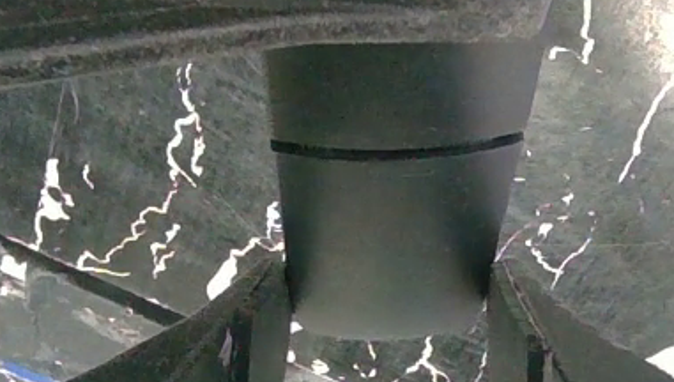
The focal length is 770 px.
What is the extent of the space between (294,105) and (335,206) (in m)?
0.018

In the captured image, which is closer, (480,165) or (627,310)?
(480,165)

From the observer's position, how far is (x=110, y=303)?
298 mm

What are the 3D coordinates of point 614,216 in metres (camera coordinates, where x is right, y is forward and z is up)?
(0.083, 0.220, -0.008)

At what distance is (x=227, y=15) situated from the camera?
3.09 inches

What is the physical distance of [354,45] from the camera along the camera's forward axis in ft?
0.345

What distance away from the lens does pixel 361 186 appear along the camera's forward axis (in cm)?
12.2

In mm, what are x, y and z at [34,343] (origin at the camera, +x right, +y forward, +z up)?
(-120, 323, -61)

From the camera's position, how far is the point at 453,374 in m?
0.274

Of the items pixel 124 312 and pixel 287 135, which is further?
pixel 124 312

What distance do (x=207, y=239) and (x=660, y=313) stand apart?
151 mm

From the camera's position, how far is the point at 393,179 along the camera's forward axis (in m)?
0.120

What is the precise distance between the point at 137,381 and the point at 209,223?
175 mm

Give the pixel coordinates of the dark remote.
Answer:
(393, 229)

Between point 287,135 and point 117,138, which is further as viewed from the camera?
point 117,138

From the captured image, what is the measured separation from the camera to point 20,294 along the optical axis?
30.9 cm

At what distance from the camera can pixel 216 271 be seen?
27.3 centimetres

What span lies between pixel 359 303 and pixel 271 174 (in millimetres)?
108
